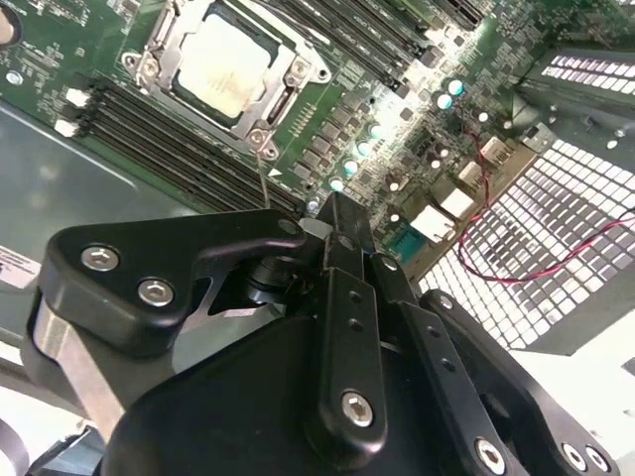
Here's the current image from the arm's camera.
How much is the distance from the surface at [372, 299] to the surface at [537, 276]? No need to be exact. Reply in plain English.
I'd say 0.10 meters.
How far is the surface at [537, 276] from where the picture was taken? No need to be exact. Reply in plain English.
About 0.16 meters from the camera.
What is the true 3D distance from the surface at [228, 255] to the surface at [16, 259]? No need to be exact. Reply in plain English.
It's about 0.30 meters.
